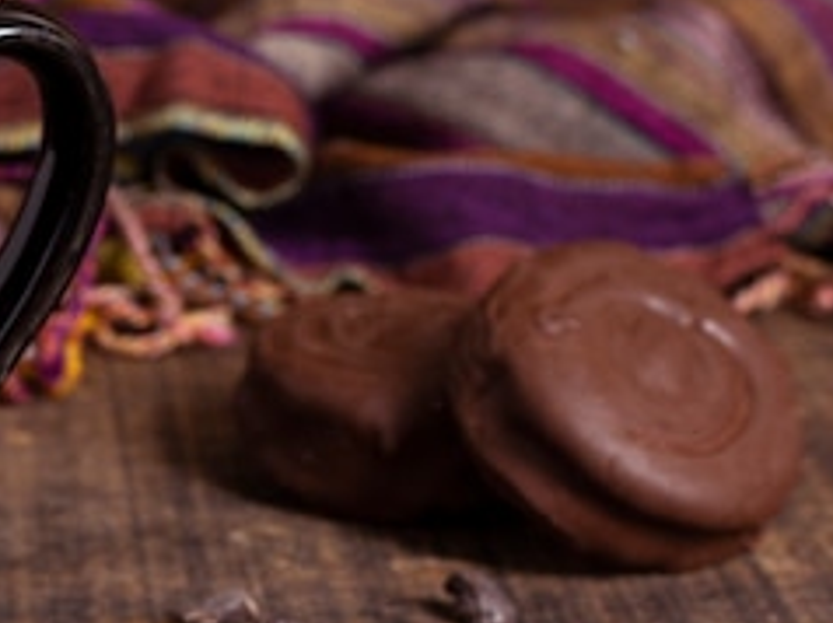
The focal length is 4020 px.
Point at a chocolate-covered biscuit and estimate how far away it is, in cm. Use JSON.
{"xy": [628, 407], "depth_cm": 65.7}
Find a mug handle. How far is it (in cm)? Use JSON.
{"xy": [22, 246], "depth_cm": 60.4}
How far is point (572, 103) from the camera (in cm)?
82.6
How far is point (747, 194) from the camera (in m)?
0.809
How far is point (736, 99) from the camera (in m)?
0.844
